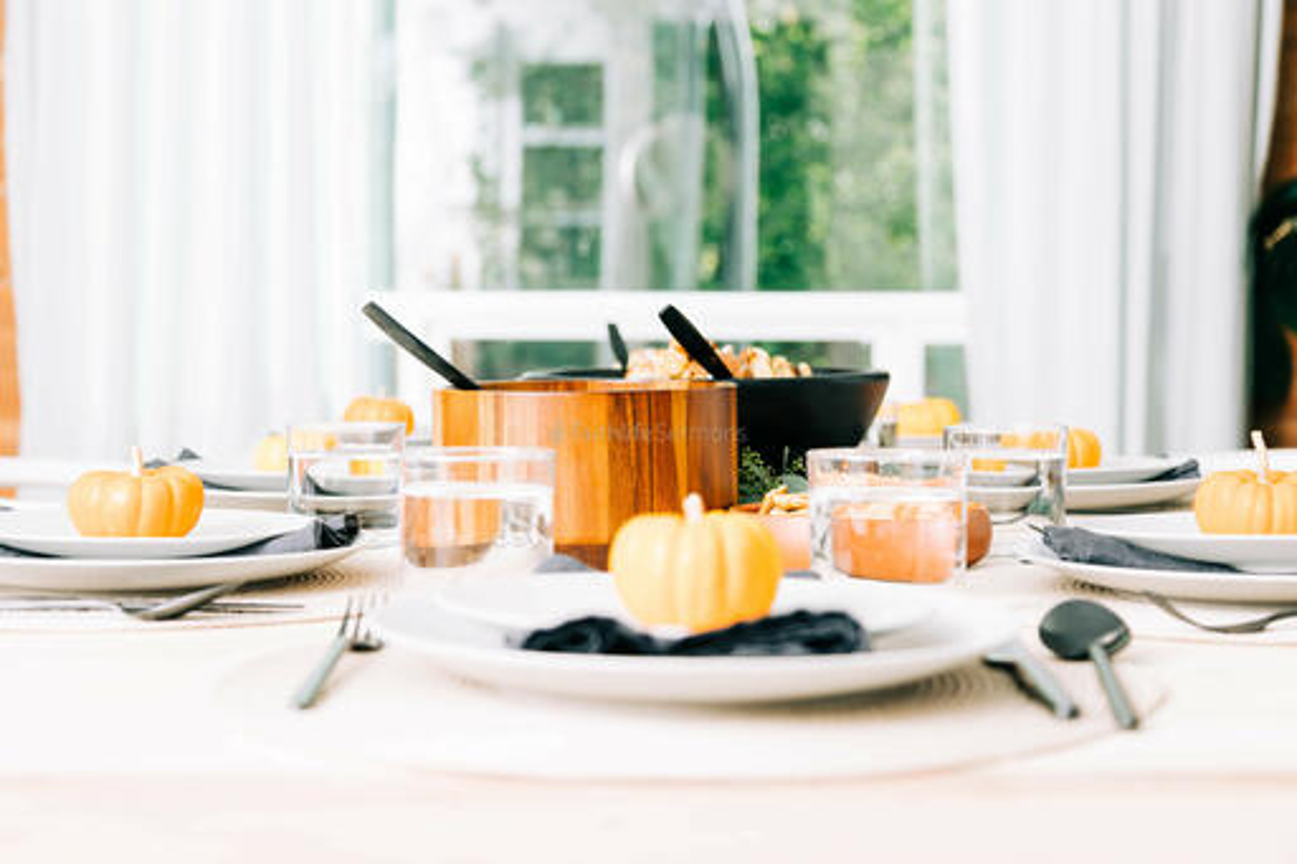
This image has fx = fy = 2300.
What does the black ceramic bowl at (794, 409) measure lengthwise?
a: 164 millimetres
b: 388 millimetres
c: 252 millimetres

c

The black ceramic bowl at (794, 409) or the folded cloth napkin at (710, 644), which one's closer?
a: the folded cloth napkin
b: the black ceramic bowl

a

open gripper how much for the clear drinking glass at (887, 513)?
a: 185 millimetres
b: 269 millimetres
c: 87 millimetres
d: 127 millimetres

c

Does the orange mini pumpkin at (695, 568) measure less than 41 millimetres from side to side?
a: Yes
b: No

b

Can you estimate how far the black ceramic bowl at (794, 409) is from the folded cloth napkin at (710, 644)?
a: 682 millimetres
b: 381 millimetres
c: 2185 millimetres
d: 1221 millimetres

a

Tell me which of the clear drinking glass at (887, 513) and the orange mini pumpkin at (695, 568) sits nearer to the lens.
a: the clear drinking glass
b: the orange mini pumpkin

b

